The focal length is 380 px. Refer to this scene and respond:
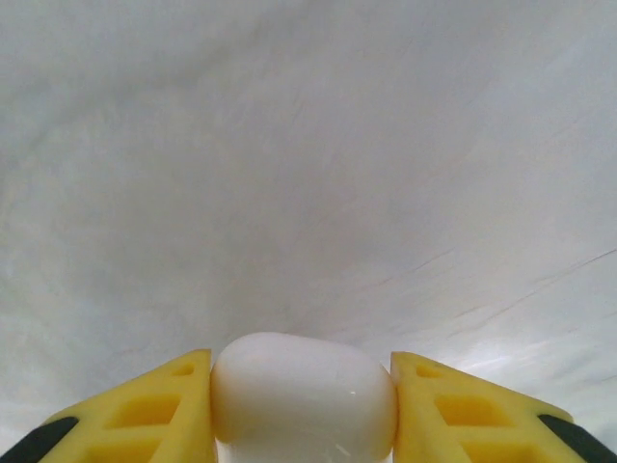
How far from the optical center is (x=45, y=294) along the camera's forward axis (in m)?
0.15

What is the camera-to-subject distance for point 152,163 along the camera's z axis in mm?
144

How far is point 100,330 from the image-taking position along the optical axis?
149mm

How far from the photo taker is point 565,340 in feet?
0.52

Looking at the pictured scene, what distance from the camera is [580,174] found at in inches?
5.92

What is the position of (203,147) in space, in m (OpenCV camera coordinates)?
(-0.038, -0.033, 0.144)

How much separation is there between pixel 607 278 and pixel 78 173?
0.22m

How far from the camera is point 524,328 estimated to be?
0.16 meters

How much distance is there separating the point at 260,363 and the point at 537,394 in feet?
0.47

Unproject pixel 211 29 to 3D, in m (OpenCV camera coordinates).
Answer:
(-0.034, -0.076, 0.140)

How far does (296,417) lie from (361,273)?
83 millimetres

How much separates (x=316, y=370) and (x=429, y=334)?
0.09 meters

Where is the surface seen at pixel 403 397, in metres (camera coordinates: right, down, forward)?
(0.020, 0.033, 0.074)

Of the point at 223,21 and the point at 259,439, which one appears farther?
the point at 223,21

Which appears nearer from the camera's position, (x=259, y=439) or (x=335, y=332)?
(x=259, y=439)

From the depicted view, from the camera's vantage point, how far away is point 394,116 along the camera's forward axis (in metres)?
0.14

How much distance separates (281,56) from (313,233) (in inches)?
2.68

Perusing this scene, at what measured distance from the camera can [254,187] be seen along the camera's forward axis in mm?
146

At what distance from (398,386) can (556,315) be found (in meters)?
0.12

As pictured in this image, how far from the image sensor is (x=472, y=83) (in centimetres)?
14.5

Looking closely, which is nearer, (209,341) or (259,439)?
(259,439)
